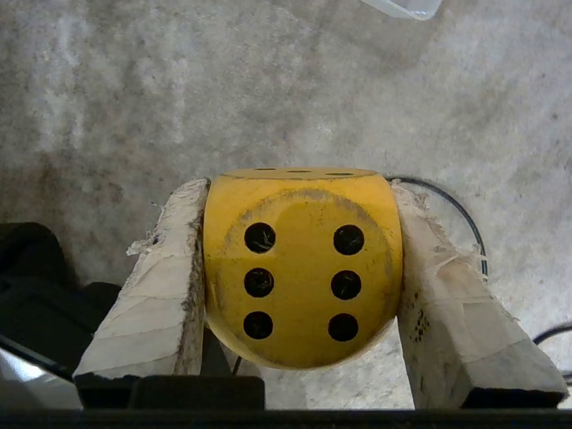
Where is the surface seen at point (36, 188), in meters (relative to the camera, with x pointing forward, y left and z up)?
(0.465, 0.317, 0.033)

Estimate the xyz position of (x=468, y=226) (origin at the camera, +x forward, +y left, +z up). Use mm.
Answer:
(491, -226, -15)

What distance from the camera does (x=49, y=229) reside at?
0.474 m

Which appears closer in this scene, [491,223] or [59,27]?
[59,27]

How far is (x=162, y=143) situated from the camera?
17.75 inches

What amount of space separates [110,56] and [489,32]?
0.416 meters

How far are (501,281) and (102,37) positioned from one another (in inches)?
22.58

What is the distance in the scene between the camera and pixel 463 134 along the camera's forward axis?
455 millimetres

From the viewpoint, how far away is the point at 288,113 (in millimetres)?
443

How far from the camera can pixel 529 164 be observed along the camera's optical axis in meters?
0.470

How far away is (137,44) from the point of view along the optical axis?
0.416m

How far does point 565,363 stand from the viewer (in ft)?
1.878

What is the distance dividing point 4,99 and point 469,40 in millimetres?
533

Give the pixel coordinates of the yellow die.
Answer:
(300, 267)

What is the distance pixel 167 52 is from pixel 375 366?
49.8 cm

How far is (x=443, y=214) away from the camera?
0.488 m

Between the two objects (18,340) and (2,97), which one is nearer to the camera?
(18,340)

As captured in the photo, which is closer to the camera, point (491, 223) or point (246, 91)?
point (246, 91)
